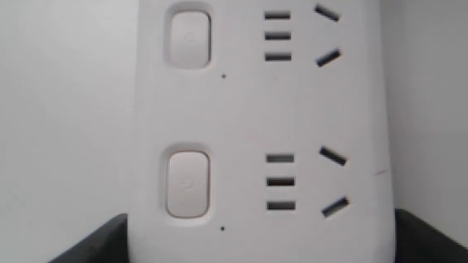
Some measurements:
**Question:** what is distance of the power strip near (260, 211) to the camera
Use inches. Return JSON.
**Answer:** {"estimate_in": 4.2}

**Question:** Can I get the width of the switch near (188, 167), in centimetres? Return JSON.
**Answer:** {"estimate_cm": 1.1}

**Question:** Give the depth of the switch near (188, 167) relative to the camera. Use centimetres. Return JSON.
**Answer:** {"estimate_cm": 11.0}

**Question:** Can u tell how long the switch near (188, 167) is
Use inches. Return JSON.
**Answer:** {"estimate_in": 0.7}

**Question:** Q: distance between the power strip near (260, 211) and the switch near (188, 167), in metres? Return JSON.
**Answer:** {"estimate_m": 0.023}

